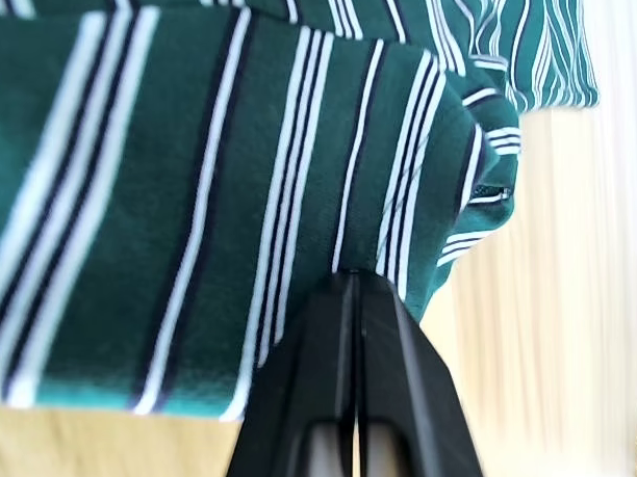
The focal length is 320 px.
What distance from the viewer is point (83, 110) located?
8.6 centimetres

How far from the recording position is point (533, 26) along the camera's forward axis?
0.188 m

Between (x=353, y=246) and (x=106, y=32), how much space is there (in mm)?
88

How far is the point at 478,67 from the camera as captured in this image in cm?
13.6

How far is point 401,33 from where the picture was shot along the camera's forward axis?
10.5 centimetres

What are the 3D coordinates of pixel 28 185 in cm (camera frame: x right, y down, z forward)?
(-7.4, -1.4, 8.3)

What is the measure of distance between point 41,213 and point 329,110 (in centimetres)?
8.2

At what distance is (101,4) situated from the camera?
0.281ft

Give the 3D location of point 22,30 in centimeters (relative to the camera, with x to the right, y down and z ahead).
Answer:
(-7.3, -5.1, 7.9)

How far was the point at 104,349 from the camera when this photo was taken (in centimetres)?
8.2

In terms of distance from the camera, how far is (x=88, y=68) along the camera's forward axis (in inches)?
3.39

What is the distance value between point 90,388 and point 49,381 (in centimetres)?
1.1

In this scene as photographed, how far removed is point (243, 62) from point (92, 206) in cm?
5.5

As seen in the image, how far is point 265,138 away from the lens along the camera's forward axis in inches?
3.41

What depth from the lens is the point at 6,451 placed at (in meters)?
0.081

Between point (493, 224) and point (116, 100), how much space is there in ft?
0.462

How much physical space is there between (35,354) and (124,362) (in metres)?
0.023

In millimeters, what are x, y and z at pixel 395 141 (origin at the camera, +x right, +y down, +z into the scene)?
(24, -31, 102)
